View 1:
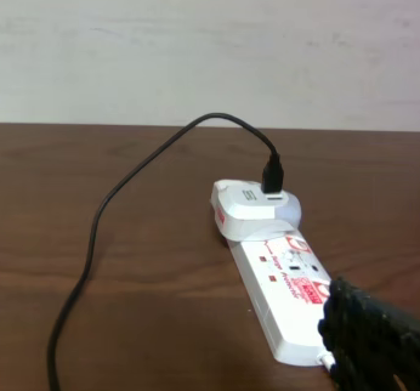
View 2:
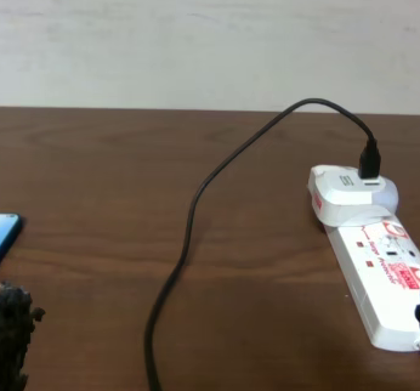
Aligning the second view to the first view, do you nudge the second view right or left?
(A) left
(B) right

(A) left

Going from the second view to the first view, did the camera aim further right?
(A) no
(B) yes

(B) yes

